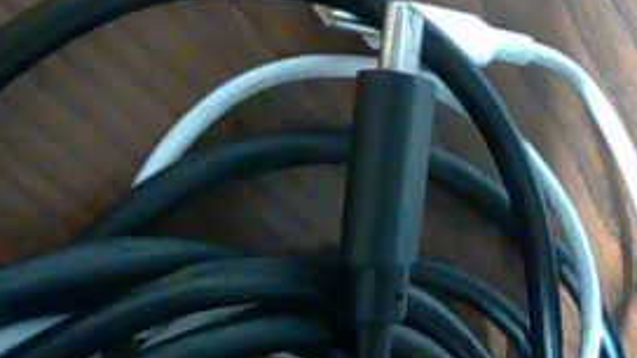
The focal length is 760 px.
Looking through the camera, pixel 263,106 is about 9.8 cm away.
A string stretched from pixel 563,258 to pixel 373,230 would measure 5.8 cm.
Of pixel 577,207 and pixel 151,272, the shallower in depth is pixel 151,272.
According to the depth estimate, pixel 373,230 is 8.1 cm from the camera.
